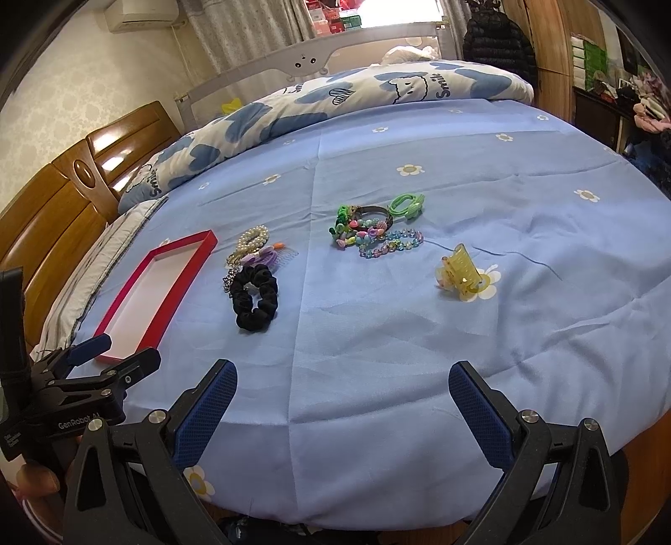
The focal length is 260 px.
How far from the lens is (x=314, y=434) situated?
0.557ft

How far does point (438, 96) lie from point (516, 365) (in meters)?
1.01

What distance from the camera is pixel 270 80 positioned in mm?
1229

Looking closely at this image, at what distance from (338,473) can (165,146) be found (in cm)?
197.0

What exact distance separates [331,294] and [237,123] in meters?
0.96

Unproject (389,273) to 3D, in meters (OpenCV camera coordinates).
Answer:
(0.051, -0.015, 0.270)

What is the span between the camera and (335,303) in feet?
0.85

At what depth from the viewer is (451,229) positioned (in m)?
0.29

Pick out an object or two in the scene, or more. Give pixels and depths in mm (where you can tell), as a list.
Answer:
- pearl bracelet (253,237)
- shallow red box (126,294): 404 mm
- black scrunchie (255,299)
- wooden headboard (55,201)

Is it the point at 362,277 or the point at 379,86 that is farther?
the point at 379,86

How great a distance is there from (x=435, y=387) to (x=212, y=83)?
2.04m

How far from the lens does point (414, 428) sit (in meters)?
0.16

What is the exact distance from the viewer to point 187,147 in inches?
33.98

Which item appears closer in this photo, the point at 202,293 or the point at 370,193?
the point at 202,293

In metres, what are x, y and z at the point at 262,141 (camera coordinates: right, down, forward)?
(-0.315, -0.582, 0.879)

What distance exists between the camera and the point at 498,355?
170mm

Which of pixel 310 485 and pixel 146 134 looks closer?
pixel 310 485

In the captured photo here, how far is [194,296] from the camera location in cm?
34.4
